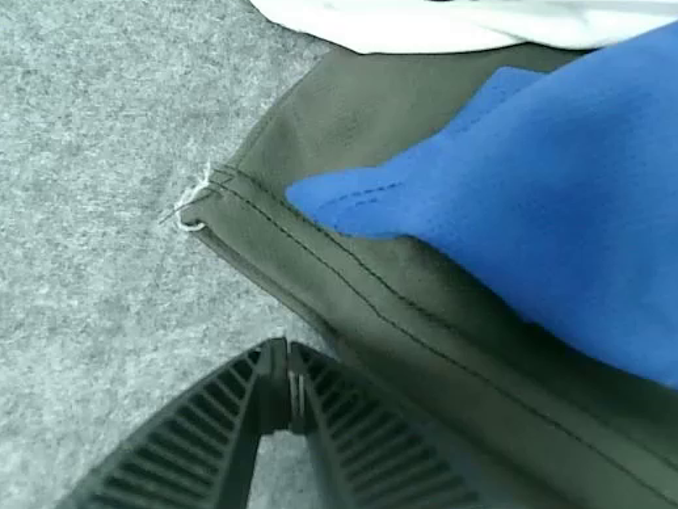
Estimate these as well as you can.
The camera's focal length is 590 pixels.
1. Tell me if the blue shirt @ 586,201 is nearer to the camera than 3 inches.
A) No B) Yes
A) No
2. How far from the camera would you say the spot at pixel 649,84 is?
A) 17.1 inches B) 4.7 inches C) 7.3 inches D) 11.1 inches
B) 4.7 inches
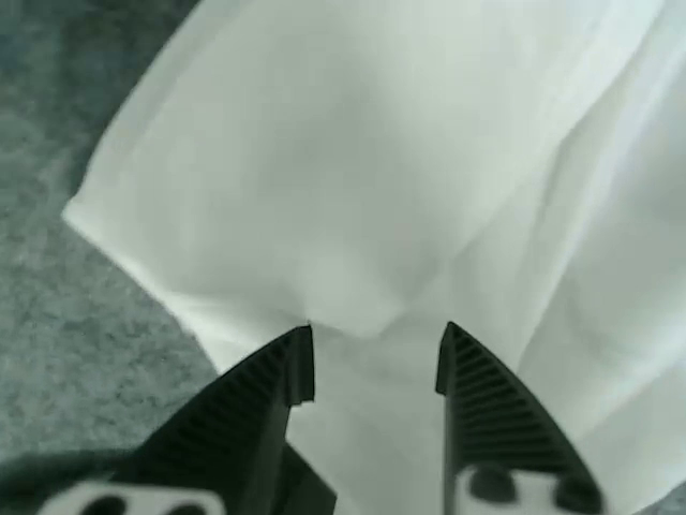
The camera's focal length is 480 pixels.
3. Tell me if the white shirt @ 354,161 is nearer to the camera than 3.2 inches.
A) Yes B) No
B) No
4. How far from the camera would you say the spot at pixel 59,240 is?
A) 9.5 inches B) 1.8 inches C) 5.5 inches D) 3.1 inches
C) 5.5 inches
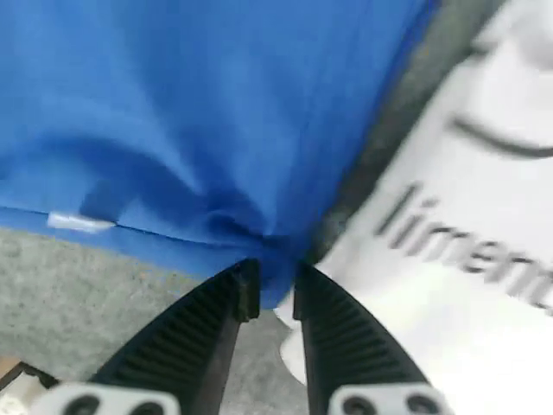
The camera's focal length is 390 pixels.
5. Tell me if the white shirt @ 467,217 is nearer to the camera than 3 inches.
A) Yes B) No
B) No
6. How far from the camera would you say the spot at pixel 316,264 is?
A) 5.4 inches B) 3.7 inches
A) 5.4 inches
